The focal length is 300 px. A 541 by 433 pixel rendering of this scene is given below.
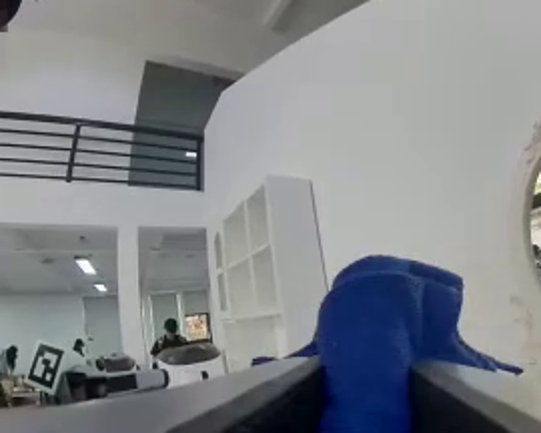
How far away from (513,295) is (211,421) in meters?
0.842

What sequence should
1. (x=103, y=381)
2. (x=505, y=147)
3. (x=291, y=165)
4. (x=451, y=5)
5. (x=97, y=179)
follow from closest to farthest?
(x=103, y=381), (x=505, y=147), (x=451, y=5), (x=291, y=165), (x=97, y=179)

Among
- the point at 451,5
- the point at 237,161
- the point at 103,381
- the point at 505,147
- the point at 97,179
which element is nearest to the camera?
the point at 103,381

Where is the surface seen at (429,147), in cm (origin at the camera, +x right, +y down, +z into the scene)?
(52.6, -24.0, 90.3)

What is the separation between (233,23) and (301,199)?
16.870 ft

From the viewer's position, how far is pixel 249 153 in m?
2.454

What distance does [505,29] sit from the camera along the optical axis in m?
0.632

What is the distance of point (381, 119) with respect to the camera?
1126mm

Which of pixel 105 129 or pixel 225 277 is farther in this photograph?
pixel 105 129

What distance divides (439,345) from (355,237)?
46.94 inches

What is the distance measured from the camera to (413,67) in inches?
38.41

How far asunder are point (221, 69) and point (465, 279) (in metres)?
5.162

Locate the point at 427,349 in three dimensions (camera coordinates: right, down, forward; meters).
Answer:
(0.057, 0.052, 0.097)

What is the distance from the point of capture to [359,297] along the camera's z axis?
0.333 feet

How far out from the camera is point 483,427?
0.175 feet

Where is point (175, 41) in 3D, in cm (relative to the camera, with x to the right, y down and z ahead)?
(-167.8, -280.0, 468.5)

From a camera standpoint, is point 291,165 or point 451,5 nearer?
point 451,5

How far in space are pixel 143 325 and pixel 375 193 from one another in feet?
9.352

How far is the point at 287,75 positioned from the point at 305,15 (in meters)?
4.132

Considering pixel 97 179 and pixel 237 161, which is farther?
pixel 97 179

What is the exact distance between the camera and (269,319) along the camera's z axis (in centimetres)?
146.1

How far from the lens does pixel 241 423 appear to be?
0.069m

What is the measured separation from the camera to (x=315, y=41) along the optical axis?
1.680 metres
